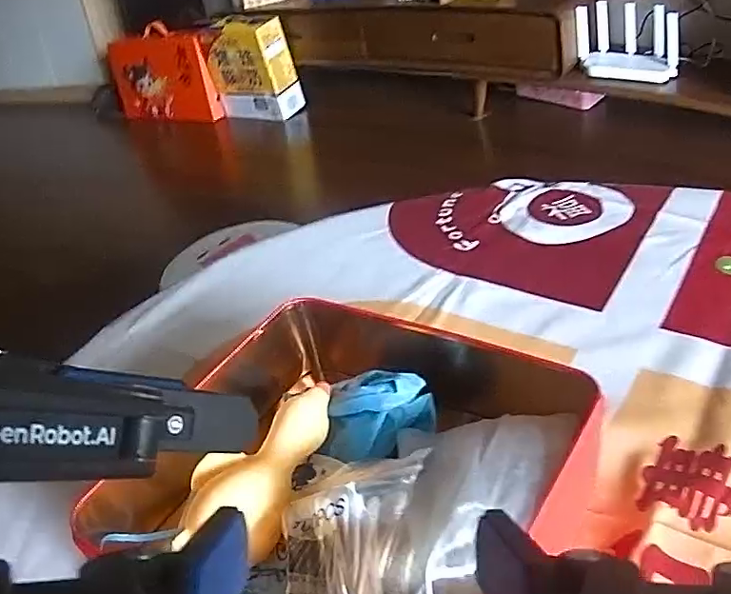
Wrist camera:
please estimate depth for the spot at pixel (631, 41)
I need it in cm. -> I'd estimate 166.0 cm.
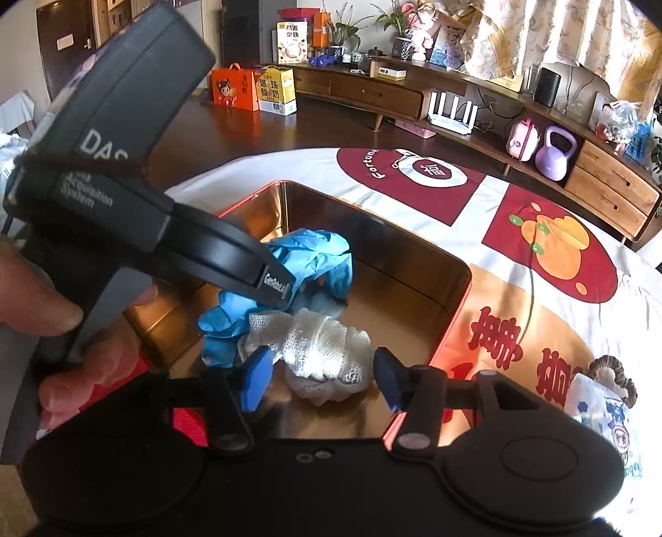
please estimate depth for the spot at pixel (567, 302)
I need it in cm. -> I'd estimate 25.7 cm.
